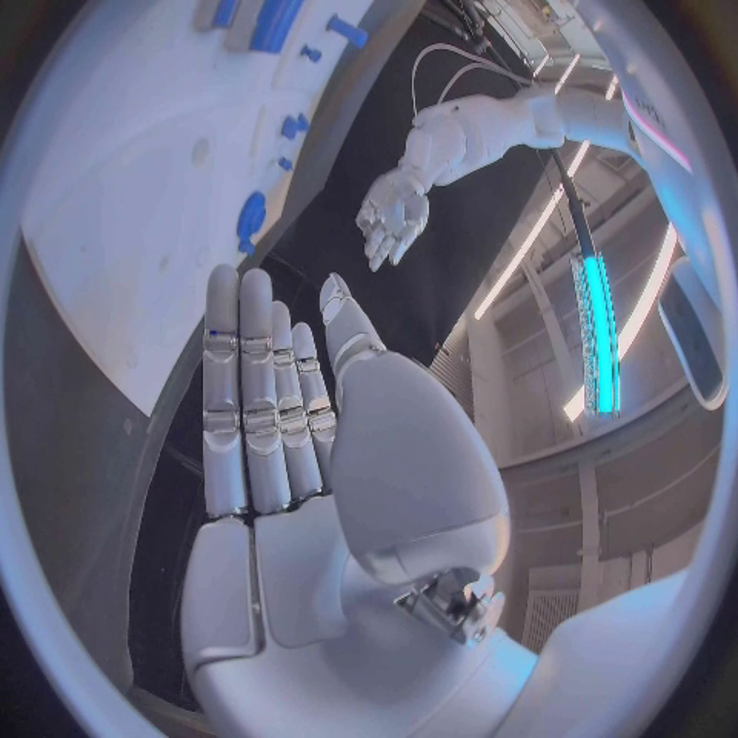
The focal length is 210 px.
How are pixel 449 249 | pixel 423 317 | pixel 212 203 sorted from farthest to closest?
pixel 423 317
pixel 449 249
pixel 212 203

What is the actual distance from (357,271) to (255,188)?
0.826m

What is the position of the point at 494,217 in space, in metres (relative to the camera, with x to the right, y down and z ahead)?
(0.659, -0.599, 0.809)

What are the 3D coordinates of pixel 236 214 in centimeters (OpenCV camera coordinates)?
(-18.3, -18.0, 24.1)

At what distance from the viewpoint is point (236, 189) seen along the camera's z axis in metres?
0.208

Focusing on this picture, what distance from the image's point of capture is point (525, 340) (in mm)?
2293

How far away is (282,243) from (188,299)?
2.843 ft

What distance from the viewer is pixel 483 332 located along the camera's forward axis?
2.318 m

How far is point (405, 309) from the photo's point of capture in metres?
1.185

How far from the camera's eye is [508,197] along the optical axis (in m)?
0.738

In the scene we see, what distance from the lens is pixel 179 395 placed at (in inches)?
10.89

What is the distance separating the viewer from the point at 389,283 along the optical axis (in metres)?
1.087

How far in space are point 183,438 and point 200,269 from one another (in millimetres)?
711

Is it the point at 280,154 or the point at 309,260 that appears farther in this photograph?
the point at 309,260

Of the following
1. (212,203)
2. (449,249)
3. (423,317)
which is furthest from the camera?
(423,317)

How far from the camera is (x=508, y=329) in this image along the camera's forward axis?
2.572 metres

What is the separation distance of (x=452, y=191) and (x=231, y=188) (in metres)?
0.934

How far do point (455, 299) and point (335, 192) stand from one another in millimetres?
795

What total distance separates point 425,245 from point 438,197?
0.205 meters

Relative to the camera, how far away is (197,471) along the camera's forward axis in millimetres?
623

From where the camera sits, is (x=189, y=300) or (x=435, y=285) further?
(x=435, y=285)

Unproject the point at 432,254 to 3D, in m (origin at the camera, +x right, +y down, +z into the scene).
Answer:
(0.363, -0.464, 0.968)

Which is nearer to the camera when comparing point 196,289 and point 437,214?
point 196,289
